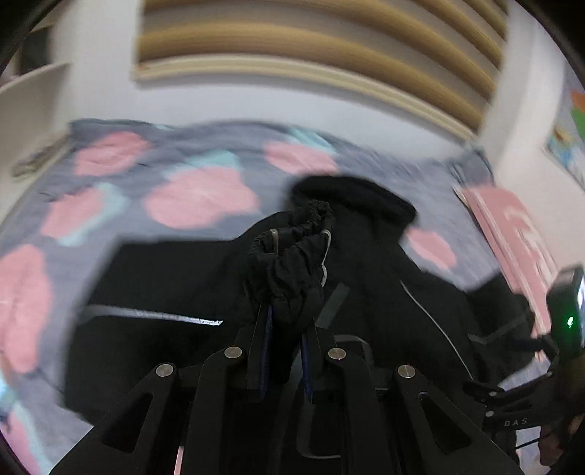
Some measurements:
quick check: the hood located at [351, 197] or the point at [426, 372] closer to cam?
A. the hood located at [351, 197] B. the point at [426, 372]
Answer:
B
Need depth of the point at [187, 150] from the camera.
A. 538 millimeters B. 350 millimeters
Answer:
A
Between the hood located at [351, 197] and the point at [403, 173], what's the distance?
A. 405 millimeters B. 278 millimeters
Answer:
A
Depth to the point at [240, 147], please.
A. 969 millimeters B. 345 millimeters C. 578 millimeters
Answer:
C
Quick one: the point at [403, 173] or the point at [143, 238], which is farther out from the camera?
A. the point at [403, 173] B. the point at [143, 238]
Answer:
A
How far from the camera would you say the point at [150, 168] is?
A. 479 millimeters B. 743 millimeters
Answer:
A
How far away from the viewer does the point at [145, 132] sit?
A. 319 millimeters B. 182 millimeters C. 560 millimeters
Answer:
C
